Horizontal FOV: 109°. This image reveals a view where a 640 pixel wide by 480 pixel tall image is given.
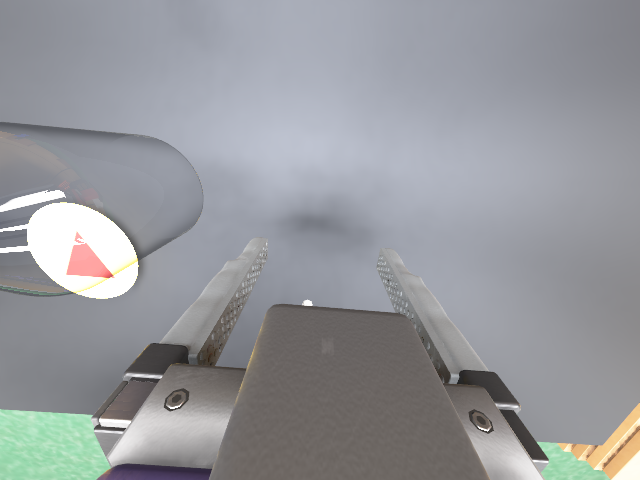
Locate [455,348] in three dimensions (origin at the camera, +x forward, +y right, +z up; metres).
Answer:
(0.083, 0.049, -0.039)

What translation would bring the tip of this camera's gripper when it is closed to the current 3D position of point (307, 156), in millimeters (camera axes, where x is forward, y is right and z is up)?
(29, -13, 81)

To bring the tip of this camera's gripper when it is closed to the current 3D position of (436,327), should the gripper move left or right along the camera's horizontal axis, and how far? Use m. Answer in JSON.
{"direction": "right", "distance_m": 0.044}

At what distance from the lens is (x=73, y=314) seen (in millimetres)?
259

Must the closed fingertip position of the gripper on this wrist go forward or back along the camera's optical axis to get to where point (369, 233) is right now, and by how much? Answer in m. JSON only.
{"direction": "forward", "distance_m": 0.054}

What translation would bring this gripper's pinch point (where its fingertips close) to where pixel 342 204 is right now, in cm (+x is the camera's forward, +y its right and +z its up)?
(4.4, 1.8, 4.2)

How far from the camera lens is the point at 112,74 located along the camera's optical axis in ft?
0.58

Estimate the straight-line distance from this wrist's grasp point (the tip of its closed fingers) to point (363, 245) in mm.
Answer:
72

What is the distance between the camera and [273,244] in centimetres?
22.7

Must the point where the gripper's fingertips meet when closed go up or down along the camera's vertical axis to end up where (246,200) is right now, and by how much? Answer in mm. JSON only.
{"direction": "up", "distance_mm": 46}

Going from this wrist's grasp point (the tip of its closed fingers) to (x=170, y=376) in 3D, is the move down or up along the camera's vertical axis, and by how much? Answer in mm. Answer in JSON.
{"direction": "down", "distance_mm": 23}

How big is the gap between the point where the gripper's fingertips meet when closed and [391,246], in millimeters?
90

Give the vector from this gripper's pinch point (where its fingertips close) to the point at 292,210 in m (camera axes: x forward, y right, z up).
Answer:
(0.046, -0.028, 0.037)

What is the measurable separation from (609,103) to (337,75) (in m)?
0.22

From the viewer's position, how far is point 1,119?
0.618ft

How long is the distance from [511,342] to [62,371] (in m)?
0.55

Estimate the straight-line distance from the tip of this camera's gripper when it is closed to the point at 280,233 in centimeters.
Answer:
7.0

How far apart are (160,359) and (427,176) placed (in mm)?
217

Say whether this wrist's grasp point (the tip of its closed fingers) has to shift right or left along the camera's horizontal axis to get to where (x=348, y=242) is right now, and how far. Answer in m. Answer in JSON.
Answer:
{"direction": "right", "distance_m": 0.026}

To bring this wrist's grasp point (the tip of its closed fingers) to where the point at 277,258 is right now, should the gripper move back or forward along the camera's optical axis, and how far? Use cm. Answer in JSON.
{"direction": "forward", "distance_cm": 6.4}
